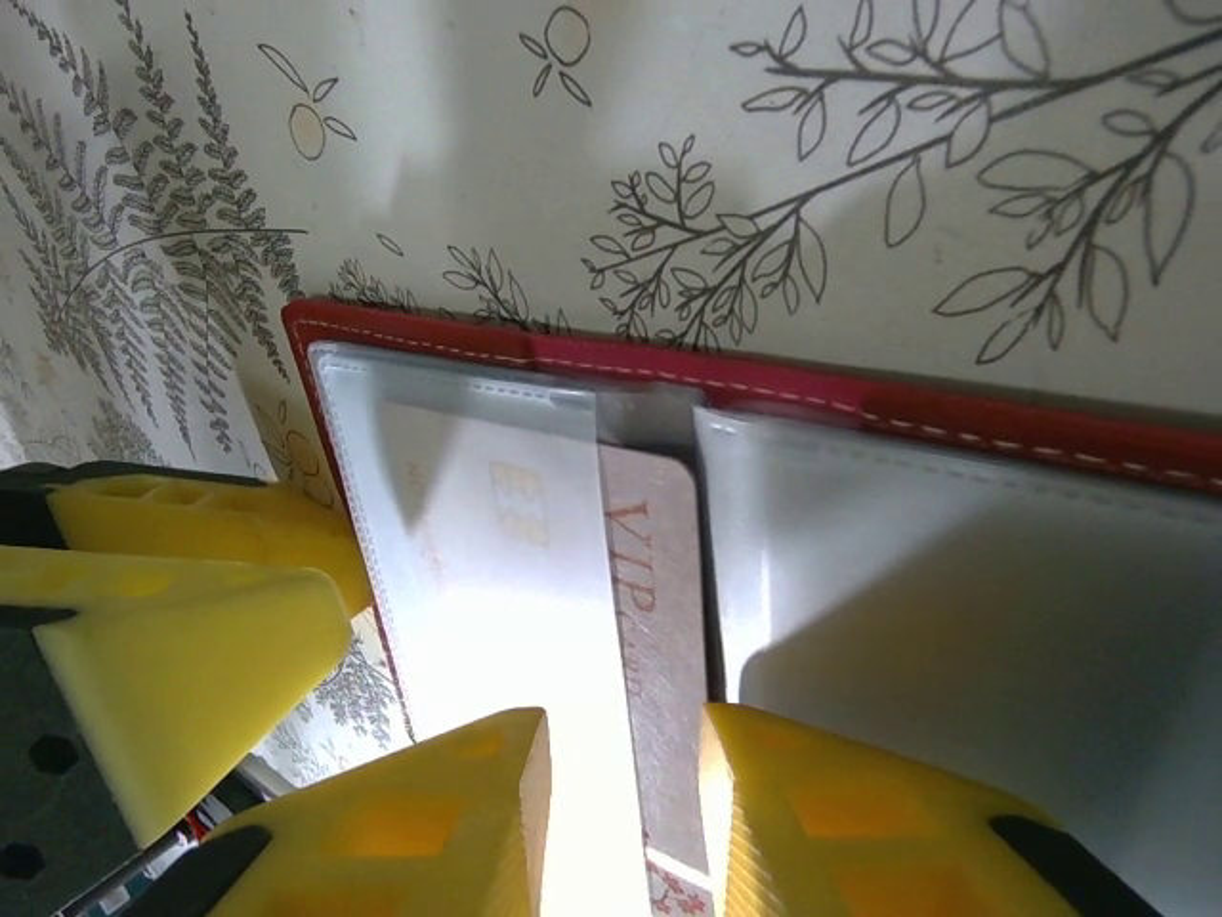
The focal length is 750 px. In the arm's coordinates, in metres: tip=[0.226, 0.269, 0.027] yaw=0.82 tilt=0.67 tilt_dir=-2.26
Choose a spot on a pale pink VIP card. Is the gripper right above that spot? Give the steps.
Pale pink VIP card: at (653, 612)
Going straight down, the gripper lands at: (689, 676)
Gap right in the picture ≈ -0.005 m
Gap up in the picture ≈ 0.009 m
Picture right, in the arm's axes = (cos(yaw), sin(yaw)) = (cos(0.82), sin(0.82)) = (0.682, 0.731)
Picture up, in the arm's axes = (-sin(yaw), cos(yaw)) = (-0.731, 0.682)
Move = gap right × picture right + gap up × picture up = -0.005 × (0.682, 0.731) + 0.009 × (-0.731, 0.682) = (-0.010, 0.002) m
Goal = tip + move = (0.226, 0.269) + (-0.010, 0.002) = (0.216, 0.271) m
Length of the move = √((-0.010)² + 0.002²) = 0.010 m
Lined up (within 0.02 m)? 0.010 < 0.02, so yes
